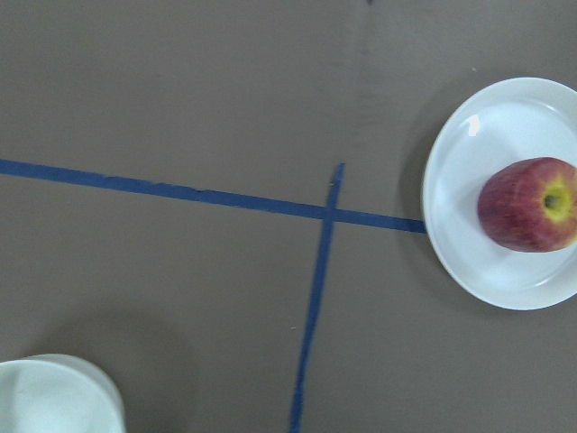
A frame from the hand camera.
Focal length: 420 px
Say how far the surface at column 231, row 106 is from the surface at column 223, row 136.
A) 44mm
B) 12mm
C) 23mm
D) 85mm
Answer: C
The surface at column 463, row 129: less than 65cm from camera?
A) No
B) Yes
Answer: B
